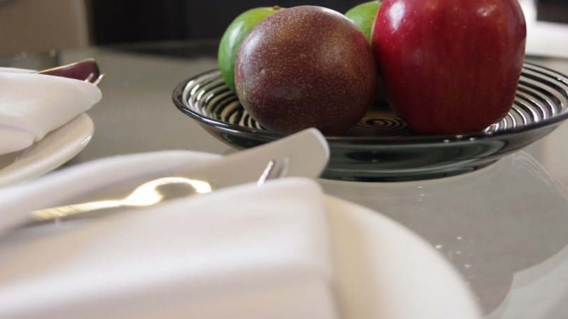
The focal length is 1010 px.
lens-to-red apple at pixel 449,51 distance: 54.5 cm
